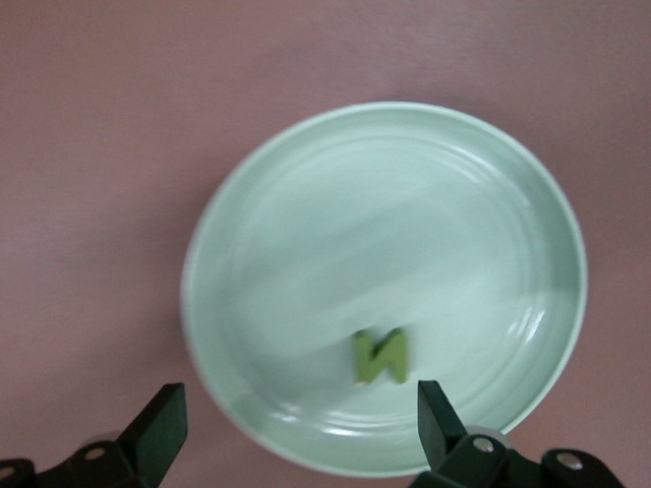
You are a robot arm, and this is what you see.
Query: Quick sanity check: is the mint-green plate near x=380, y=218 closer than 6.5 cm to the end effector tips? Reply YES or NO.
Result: NO
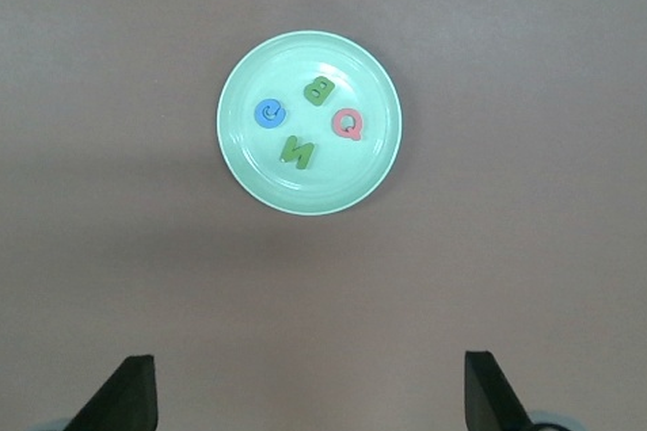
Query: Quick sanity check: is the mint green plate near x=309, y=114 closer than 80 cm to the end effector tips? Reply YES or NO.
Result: YES
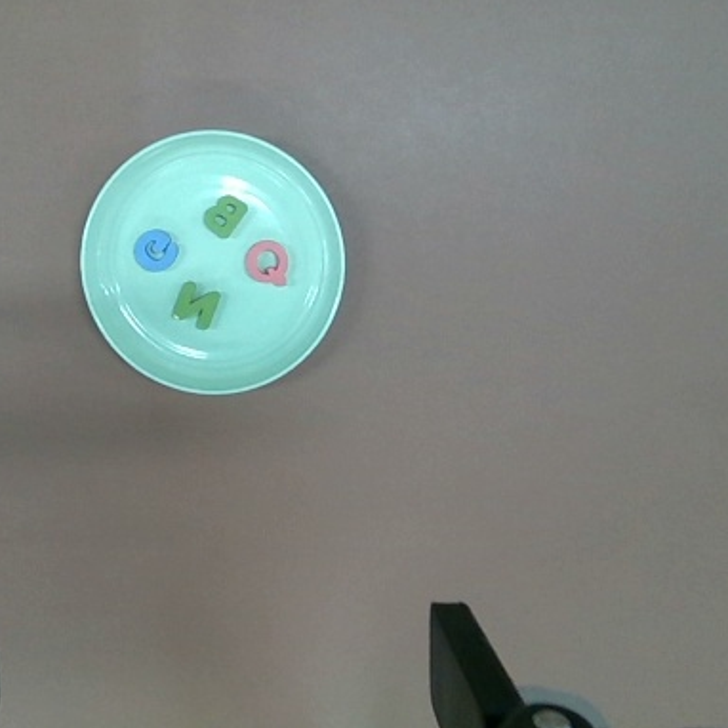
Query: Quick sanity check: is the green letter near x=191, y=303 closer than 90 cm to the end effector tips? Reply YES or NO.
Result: YES
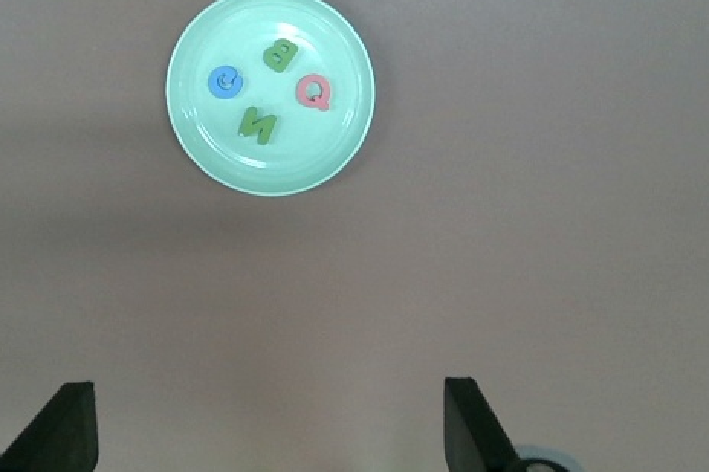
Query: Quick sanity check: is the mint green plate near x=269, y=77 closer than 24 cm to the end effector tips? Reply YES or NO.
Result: NO
